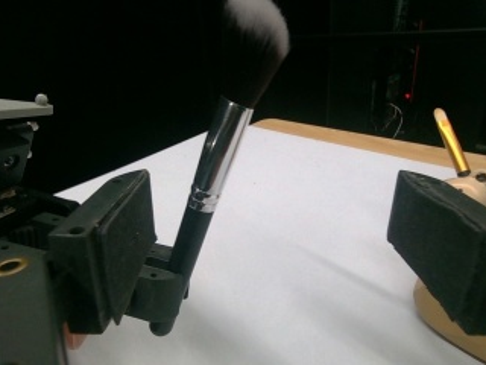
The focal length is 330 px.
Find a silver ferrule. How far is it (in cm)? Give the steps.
Pixel: (233, 116)
Edges: (198, 210), (237, 103)
Apparent span = sqrt((237 - 198)^2 + (210 - 103)^2) = 114 px
Physical span: about 4.5 cm
Distance = focal length * physical span / apparent span = 330 * 4.5 / 114 = 13.0 cm
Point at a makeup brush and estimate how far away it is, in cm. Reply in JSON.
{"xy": [254, 49], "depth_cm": 11.0}
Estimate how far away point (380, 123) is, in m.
1.790
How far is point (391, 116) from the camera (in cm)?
180.2
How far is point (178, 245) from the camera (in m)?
0.143
